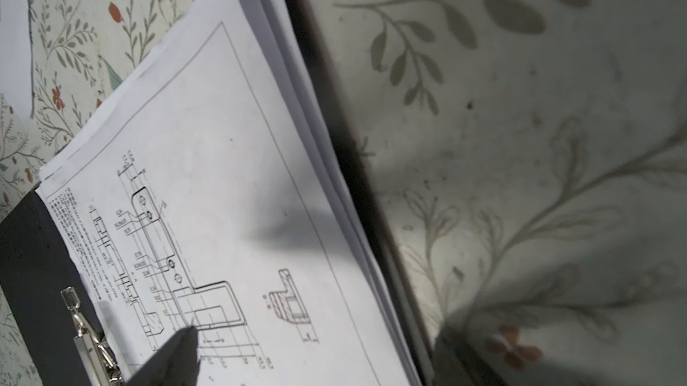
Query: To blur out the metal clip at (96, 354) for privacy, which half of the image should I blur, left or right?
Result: Left
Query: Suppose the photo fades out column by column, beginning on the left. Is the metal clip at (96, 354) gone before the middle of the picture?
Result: Yes
